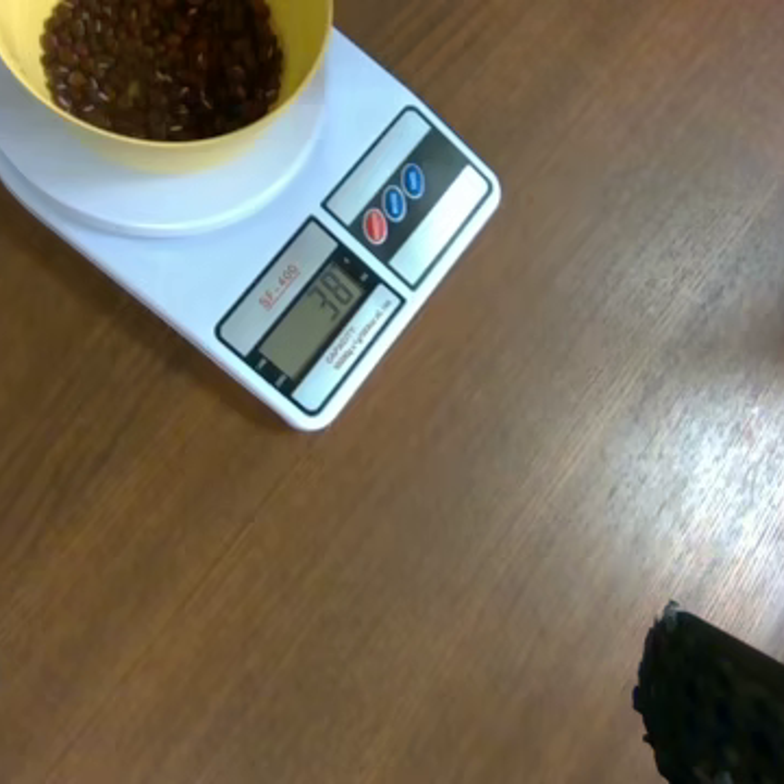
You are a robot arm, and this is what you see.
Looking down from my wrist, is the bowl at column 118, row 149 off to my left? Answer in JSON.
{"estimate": true}
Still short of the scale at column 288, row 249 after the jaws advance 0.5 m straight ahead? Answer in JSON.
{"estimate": false}
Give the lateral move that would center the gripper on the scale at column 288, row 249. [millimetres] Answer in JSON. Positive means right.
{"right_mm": -15}
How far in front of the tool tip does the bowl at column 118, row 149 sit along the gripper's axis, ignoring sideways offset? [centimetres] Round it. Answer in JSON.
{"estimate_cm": 18}
